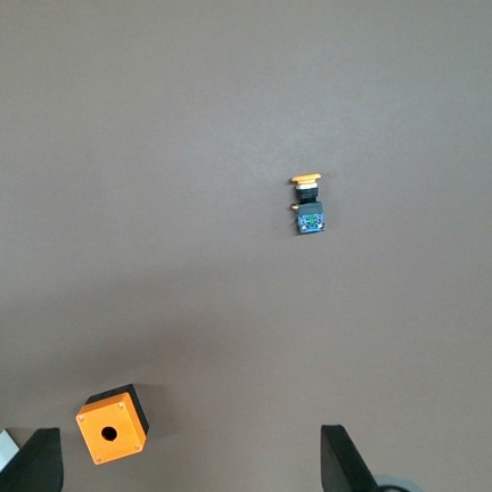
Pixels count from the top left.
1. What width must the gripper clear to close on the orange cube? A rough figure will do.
9 cm
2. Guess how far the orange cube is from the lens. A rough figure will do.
60 cm
